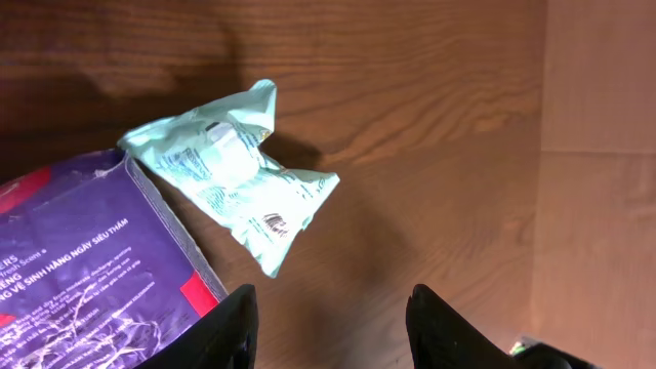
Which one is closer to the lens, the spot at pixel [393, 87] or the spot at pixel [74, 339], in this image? the spot at pixel [74, 339]
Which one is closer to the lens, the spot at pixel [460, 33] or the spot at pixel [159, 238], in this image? the spot at pixel [159, 238]
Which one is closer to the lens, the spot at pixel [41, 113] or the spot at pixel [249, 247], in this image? the spot at pixel [41, 113]
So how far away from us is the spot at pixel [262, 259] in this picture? 0.224m.
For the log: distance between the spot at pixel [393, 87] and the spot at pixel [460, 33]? It's about 0.145m.
